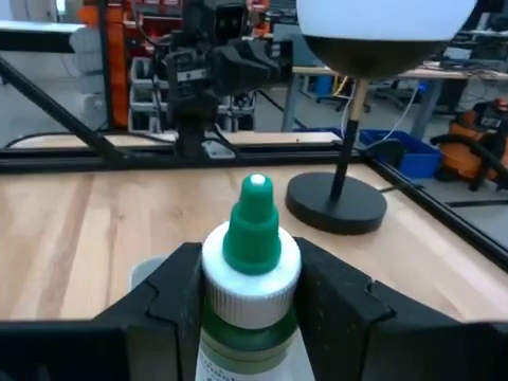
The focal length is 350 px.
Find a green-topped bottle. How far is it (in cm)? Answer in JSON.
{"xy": [250, 249], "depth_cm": 8.3}
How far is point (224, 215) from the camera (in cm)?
51.8
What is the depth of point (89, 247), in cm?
43.8
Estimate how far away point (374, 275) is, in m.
0.418
